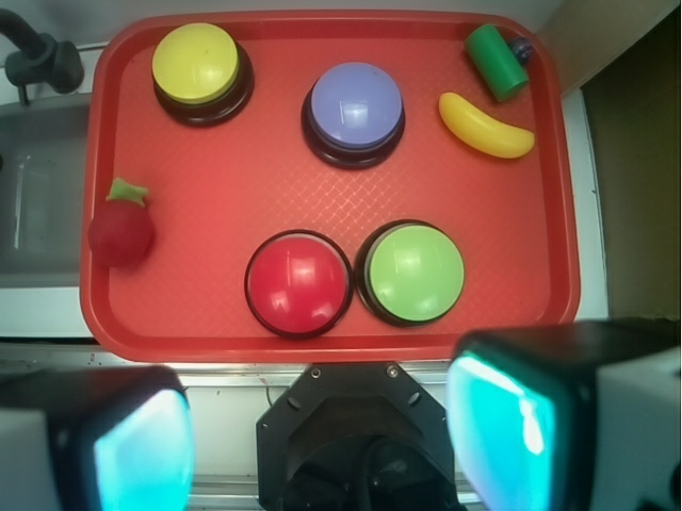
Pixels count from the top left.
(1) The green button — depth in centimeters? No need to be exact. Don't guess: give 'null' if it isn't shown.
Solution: 26
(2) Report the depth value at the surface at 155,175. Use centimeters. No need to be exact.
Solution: 31
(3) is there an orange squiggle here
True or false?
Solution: False
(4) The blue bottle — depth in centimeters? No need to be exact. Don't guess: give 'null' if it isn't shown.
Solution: null
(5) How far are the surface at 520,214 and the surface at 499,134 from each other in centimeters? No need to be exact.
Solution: 7
